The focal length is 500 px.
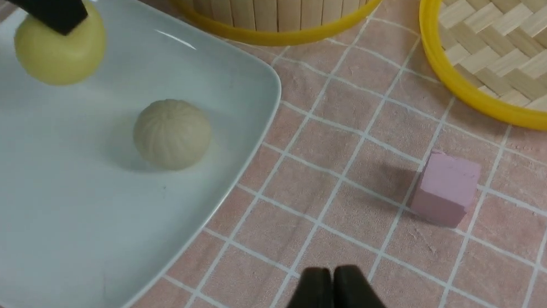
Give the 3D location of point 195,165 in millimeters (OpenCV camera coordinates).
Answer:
(-57, 9, 372)

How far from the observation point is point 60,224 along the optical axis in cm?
35.6

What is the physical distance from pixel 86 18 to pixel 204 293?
199 millimetres

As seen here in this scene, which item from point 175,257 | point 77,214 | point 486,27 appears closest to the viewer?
point 175,257

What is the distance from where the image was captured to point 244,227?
13.79 inches

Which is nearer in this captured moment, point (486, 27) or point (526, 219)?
point (526, 219)

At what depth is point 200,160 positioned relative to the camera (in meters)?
0.367

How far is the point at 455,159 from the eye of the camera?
330mm

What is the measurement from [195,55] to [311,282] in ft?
1.132

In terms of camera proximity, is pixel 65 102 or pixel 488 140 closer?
pixel 488 140

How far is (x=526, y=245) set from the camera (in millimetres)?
332

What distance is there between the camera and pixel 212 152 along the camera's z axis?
1.237 feet

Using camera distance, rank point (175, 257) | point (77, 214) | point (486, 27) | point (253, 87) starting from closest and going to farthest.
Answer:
point (175, 257) < point (77, 214) < point (253, 87) < point (486, 27)

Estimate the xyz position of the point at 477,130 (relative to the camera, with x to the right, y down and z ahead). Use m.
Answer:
(0.158, -0.018, 0.382)

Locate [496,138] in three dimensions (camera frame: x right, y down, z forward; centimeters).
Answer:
(17.2, -1.2, 37.8)

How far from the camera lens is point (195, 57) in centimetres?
42.2

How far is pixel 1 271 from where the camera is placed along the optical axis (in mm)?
340

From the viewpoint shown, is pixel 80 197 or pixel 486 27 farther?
pixel 486 27

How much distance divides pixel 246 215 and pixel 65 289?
0.408ft

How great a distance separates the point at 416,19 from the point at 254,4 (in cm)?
14.8

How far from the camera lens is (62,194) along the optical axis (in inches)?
14.47

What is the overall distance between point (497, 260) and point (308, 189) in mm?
138

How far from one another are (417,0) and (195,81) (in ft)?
0.703
